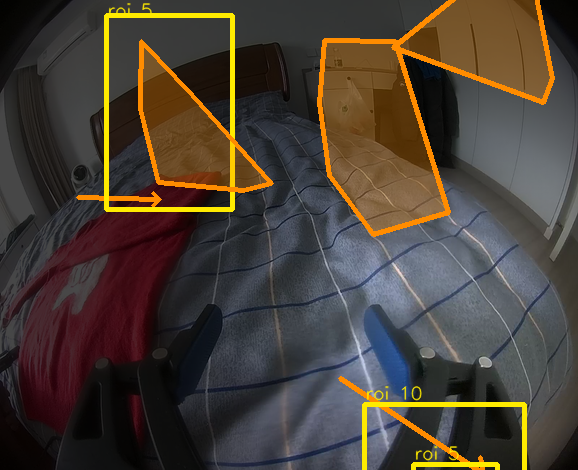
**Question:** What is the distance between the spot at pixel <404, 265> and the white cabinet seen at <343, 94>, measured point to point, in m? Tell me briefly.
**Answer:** 1.570m

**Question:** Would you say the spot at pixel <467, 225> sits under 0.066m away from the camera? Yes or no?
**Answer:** No.

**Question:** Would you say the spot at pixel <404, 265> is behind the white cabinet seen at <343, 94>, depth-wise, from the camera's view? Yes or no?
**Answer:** No.

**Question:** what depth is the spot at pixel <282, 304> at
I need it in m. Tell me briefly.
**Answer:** Estimated at 0.152m.

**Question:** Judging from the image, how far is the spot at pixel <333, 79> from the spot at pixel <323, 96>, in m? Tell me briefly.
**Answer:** Just about 0.154m.

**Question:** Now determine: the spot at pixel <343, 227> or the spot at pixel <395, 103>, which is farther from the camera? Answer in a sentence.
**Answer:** The farther one is the spot at pixel <395, 103>.

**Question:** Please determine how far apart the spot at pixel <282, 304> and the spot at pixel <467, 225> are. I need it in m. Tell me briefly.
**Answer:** 0.176m or so.

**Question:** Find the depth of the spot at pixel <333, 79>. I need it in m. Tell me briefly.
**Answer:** About 1.170m.

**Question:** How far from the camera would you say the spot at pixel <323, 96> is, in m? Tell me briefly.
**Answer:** Looks like 1.253m.

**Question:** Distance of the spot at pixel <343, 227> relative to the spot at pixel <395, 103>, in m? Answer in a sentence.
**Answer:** My estimate is 1.645m.

